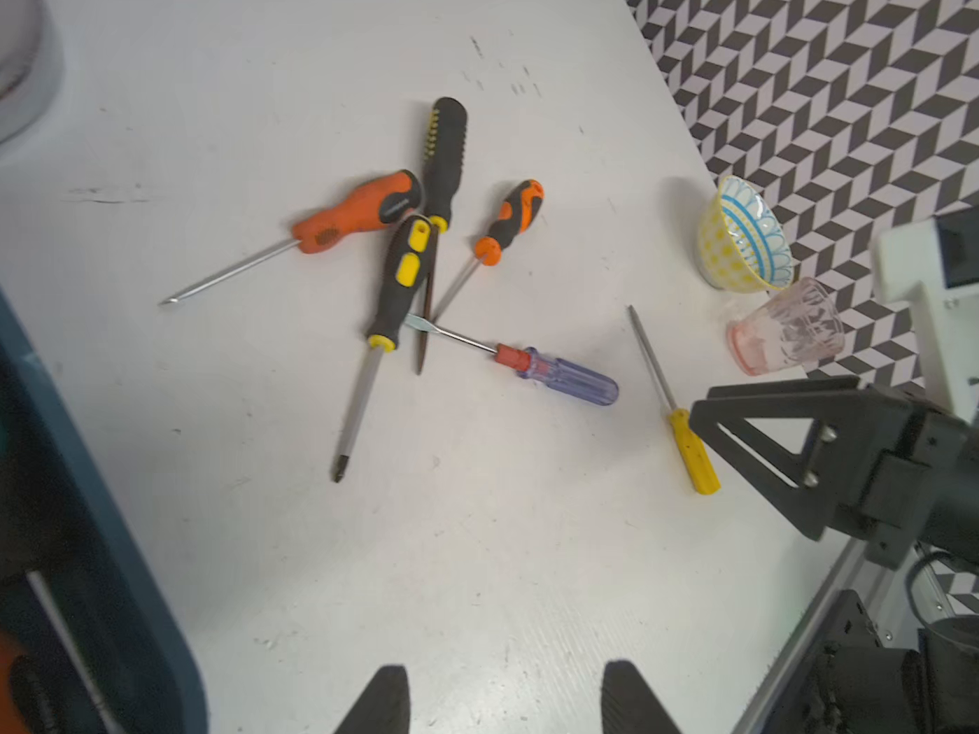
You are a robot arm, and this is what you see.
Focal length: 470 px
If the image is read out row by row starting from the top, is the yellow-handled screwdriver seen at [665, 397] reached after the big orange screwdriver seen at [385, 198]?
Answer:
yes
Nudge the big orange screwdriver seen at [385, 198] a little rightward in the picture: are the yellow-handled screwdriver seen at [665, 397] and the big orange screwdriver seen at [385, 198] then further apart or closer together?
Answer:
closer together
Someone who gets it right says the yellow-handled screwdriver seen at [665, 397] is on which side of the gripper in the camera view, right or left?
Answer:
right
